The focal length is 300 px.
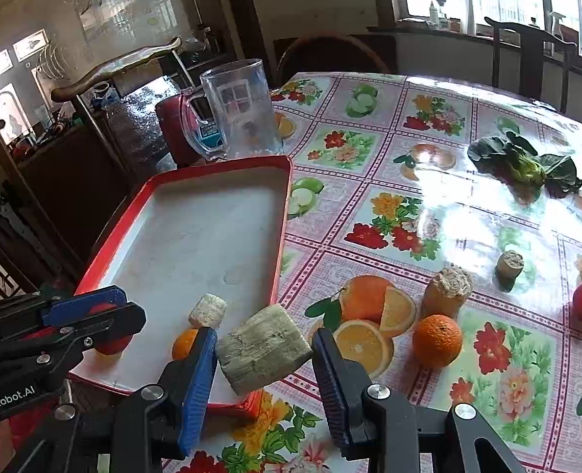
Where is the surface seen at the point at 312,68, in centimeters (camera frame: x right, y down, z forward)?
(15.0, -102.9, 165.1)

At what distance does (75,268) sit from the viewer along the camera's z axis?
1.067 metres

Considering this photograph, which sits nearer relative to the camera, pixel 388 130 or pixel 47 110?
pixel 388 130

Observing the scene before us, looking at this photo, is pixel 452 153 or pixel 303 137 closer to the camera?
pixel 452 153

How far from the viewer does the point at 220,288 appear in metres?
0.262

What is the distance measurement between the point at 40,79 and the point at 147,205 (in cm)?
502.6

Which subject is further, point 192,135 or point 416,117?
point 416,117

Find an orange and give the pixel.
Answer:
(184,343)

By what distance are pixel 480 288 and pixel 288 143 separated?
340 mm

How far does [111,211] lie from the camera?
3.592ft

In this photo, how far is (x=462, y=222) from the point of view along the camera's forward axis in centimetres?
27.6

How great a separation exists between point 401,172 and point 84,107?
710mm

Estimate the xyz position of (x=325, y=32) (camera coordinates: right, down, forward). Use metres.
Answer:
(0.228, -1.208, 1.482)

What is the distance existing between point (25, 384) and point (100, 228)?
124.2 cm

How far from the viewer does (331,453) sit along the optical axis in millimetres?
150

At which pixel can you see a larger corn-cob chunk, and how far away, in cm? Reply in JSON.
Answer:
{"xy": [262, 353], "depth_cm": 10.6}

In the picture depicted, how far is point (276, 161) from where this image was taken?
37.3cm

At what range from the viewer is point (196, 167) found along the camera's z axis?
39.2 cm

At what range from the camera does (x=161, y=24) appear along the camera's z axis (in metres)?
1.197
